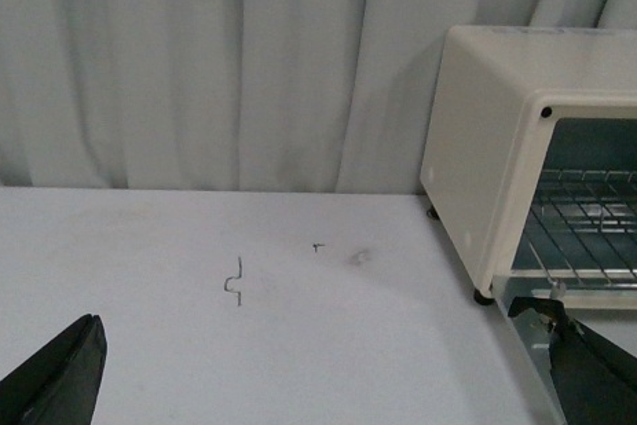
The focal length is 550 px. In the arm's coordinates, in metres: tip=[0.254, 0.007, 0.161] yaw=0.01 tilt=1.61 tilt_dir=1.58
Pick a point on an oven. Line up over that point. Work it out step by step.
Oven: at (489, 154)
Where the gripper would land: below the image
Error right in the image ≈ 0.169 m
Error up in the image ≈ 0.316 m
Image right, in the arm's axes = (cos(yaw), sin(yaw)) = (cos(0.01), sin(0.01)) = (1.000, 0.010)
Image up, in the arm's axes = (-sin(yaw), cos(yaw)) = (-0.010, 1.000)
Move = error right × image right + error up × image up = 0.169 × (1.000, 0.010) + 0.316 × (-0.010, 1.000) = (0.166, 0.318) m
Target = tip + move = (0.254, 0.007) + (0.166, 0.318) = (0.420, 0.325) m
Distance to move = √(0.166² + 0.318²) = 0.359 m
Already lined up (within 0.02 m)? 0.359 ≥ 0.02, so no
